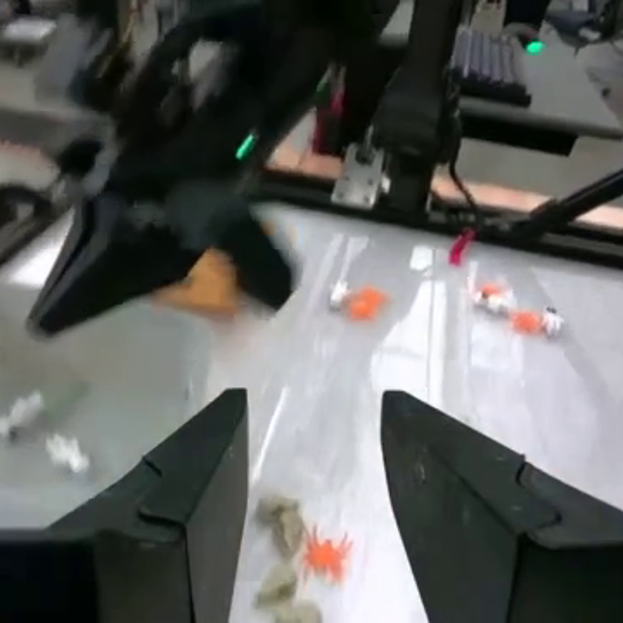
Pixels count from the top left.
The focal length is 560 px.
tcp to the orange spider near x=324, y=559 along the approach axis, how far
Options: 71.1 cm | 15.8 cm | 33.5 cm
15.8 cm
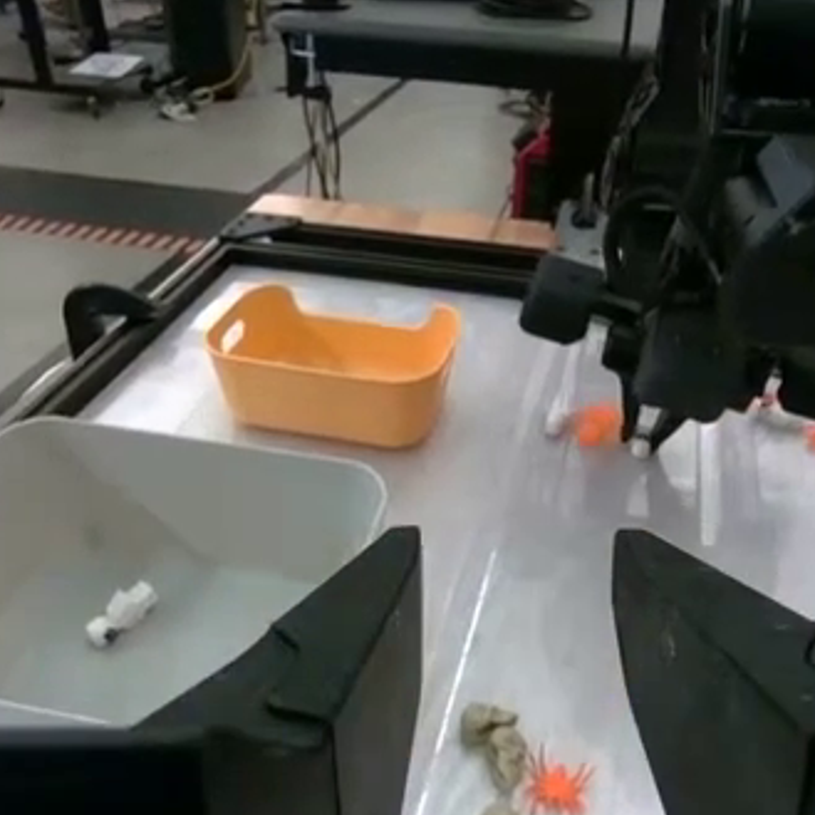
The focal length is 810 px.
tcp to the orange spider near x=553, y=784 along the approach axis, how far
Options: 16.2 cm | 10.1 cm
16.2 cm
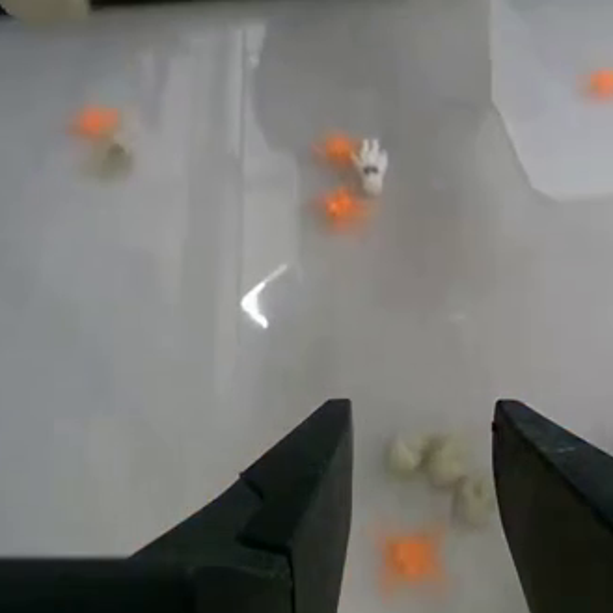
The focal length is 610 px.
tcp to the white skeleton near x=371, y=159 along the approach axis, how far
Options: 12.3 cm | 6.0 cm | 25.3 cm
25.3 cm
